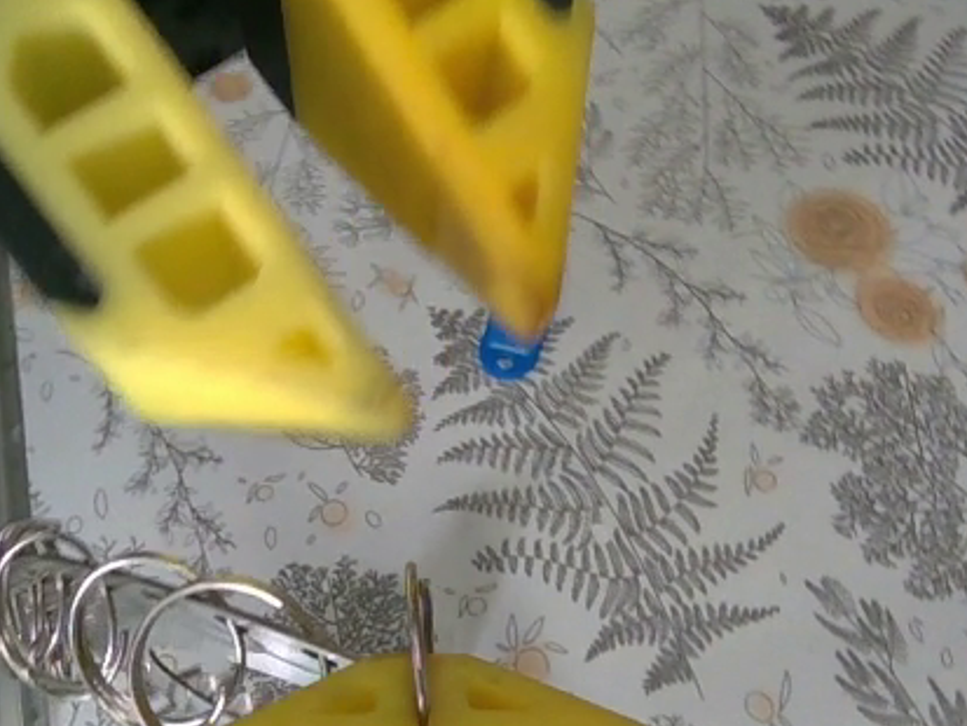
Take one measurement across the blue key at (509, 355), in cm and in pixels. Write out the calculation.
Real size ≈ 2.1 cm
Edge pixels: (481, 343), (535, 367)
Size in pixels = √((535 - 481)² + (367 - 343)²) = 59 px
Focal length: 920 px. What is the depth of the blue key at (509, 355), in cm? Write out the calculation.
Depth = focal length · real size / size in pixels = 920 · 2.1 / 59 = 32.7 cm
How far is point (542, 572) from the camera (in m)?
0.293
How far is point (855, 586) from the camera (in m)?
0.281
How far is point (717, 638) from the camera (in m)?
0.277
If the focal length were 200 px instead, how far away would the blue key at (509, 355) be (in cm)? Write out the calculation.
Depth = focal length · real size / size in pixels = 200 · 2.1 / 59 = 7.1 cm
